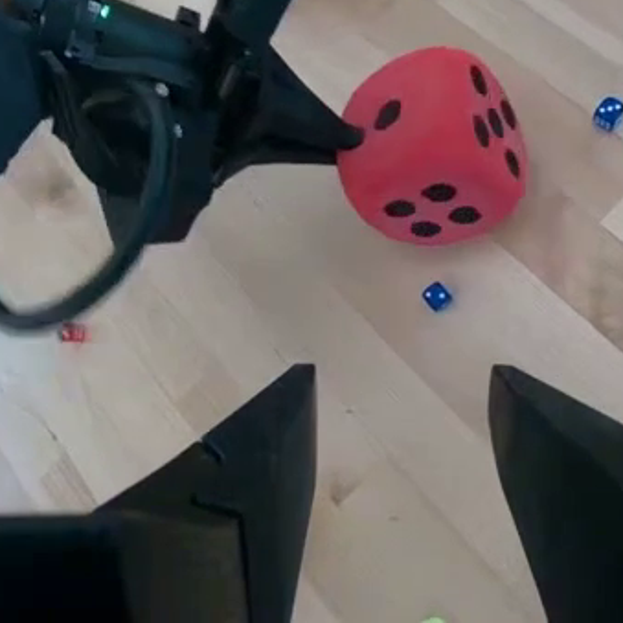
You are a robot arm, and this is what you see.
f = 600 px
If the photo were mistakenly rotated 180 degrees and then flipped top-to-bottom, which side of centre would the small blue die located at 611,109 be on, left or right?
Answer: left
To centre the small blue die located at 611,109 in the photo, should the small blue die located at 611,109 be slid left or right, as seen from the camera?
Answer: left
